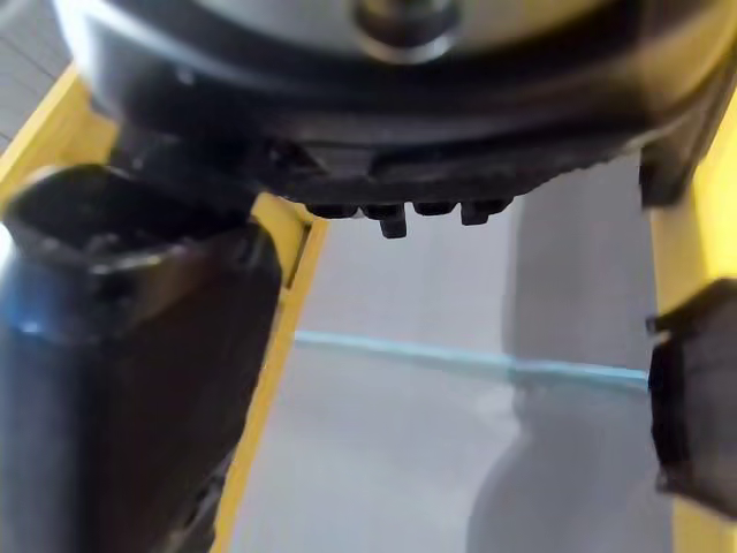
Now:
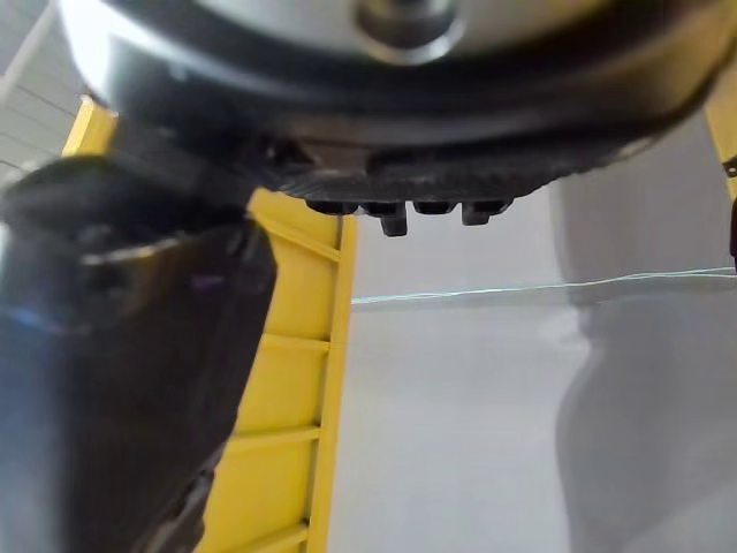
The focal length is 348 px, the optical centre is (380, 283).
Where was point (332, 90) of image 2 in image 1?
on the gripper
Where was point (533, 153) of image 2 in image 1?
on the gripper
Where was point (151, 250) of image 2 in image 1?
moved
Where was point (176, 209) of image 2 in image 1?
on the gripper
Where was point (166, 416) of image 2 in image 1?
on the gripper
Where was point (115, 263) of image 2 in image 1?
moved
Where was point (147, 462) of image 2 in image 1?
on the gripper
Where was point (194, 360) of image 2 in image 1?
on the gripper
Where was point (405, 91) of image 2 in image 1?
on the gripper
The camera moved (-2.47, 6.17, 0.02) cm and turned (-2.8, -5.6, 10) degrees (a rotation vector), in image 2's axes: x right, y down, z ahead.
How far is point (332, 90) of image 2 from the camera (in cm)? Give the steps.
In image 1: it moves with the camera, so can't triangulate
Depth by eye: about 4.4 cm
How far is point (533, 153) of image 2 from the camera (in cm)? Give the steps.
In image 1: it moves with the camera, so can't triangulate
Depth by eye: about 5.1 cm
